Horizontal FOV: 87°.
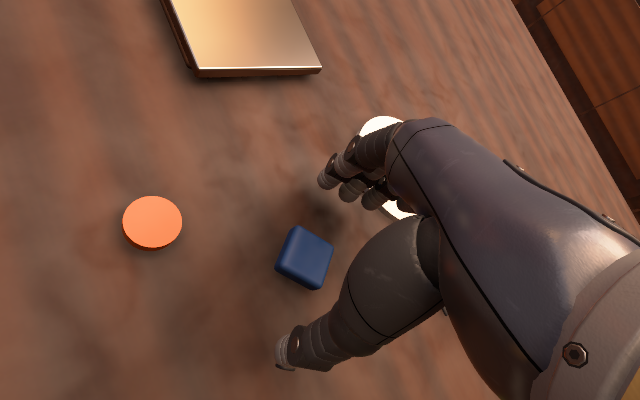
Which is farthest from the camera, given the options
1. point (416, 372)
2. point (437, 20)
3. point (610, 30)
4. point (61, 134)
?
point (610, 30)

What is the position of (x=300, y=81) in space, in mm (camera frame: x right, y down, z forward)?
(-15, -92, 265)

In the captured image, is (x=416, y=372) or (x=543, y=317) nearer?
(x=543, y=317)

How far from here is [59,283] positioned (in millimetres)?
144

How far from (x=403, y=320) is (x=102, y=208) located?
0.146 m

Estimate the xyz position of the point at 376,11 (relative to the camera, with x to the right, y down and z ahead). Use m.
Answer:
(0.061, -0.202, 0.365)

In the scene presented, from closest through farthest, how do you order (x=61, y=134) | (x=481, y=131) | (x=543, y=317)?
(x=543, y=317) < (x=61, y=134) < (x=481, y=131)

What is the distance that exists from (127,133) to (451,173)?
0.541 feet

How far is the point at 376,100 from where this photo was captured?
1.014ft

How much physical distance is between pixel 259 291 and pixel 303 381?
5.4 cm

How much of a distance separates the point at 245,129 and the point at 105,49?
0.087m

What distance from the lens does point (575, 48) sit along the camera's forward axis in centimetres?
131.3

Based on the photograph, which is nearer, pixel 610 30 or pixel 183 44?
pixel 183 44

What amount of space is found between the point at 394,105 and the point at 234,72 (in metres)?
0.162

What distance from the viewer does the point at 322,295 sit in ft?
0.687

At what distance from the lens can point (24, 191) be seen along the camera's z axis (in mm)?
149

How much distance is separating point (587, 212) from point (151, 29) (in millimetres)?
238

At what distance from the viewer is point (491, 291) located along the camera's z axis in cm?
7.2

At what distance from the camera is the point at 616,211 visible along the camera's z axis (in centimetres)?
55.1

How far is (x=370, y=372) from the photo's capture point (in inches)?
8.21

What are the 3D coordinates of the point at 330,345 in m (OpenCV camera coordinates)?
(0.004, 0.054, 0.126)

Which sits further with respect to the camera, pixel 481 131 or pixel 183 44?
pixel 481 131

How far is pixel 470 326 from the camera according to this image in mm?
77
